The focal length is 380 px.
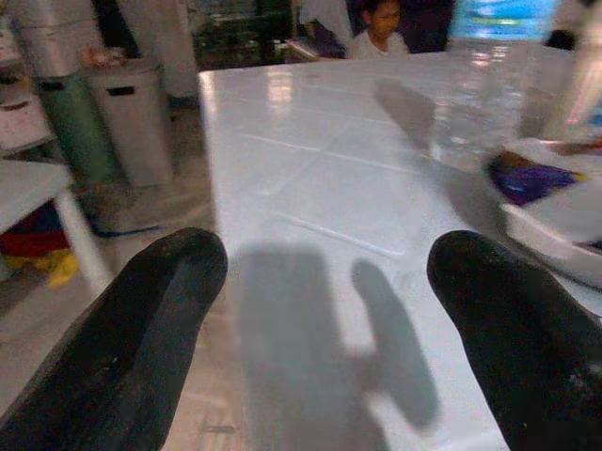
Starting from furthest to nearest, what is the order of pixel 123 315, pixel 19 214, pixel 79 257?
pixel 79 257 → pixel 19 214 → pixel 123 315

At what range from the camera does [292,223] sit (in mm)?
240

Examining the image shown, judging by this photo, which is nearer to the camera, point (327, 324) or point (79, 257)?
point (327, 324)

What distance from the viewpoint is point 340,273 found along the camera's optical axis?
7.78 inches

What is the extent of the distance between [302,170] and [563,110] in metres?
0.22

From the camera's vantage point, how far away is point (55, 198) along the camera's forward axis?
0.93 metres

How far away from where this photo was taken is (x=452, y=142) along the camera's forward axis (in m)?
0.29

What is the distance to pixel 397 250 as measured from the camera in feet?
0.70

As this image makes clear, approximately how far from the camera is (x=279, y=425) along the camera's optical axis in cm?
13.1

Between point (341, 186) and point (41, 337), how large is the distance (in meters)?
1.03

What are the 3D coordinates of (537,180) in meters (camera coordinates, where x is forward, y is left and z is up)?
(0.216, -0.134, 0.026)

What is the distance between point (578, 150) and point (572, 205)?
75mm

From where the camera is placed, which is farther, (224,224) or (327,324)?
(224,224)

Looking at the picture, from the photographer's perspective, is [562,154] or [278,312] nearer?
[278,312]

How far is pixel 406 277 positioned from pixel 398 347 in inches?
1.79

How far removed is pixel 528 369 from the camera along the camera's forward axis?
64 mm

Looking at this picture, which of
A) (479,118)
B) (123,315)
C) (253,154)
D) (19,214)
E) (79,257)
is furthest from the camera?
(79,257)

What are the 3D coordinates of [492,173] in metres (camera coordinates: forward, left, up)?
(0.232, -0.116, 0.032)

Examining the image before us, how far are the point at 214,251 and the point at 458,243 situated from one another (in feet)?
0.20

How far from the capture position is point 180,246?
0.08 meters

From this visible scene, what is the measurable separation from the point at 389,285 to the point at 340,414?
0.239 ft

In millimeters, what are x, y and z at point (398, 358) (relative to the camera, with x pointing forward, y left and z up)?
(152, -38, -53)

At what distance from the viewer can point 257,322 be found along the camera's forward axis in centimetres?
17.0
